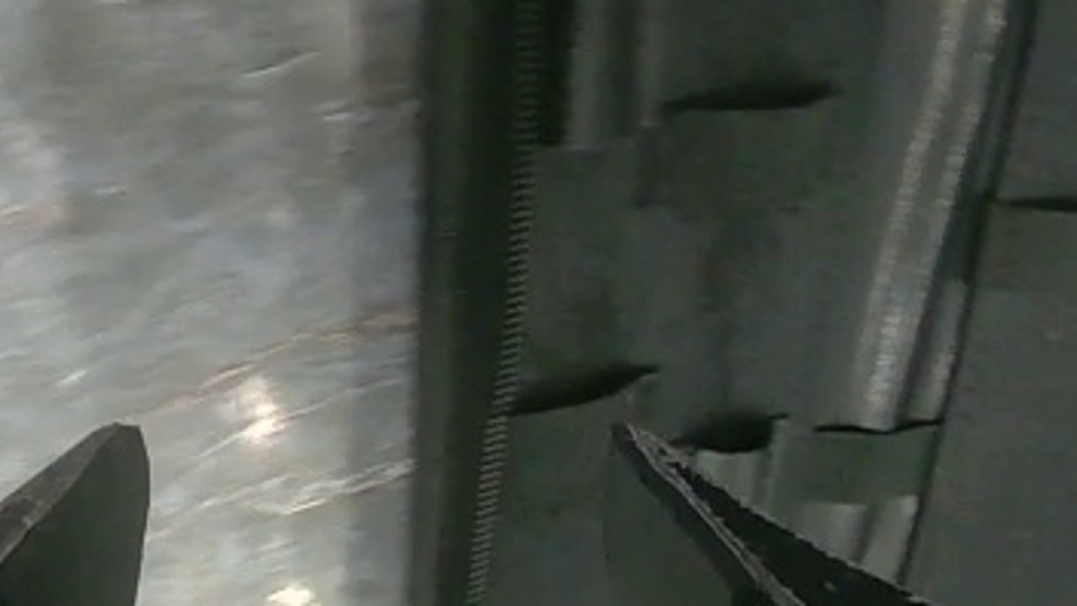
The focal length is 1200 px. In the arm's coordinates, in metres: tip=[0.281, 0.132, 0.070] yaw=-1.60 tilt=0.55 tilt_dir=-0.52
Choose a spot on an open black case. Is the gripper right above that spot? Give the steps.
Open black case: at (885, 163)
Where the gripper would land: (274, 278)
Gap right in the image ≈ 0.113 m
Gap up in the image ≈ 0.013 m
Image right, in the arm's axes = (cos(yaw), sin(yaw)) = (cos(-1.60), sin(-1.60)) = (-0.029, -1.000)
Image up, in the arm's axes = (-sin(yaw), cos(yaw)) = (1.000, -0.029)
Move = gap right × image right + gap up × image up = 0.113 × (-0.029, -1.000) + 0.013 × (1.000, -0.029) = (0.010, -0.113) m
Target = tip + move = (0.281, 0.132) + (0.010, -0.113) = (0.291, 0.019) m
Distance to move = √(0.010² + (-0.113)²) = 0.113 m
Lined up (within 0.02 m)? 0.113 ≥ 0.02, so no
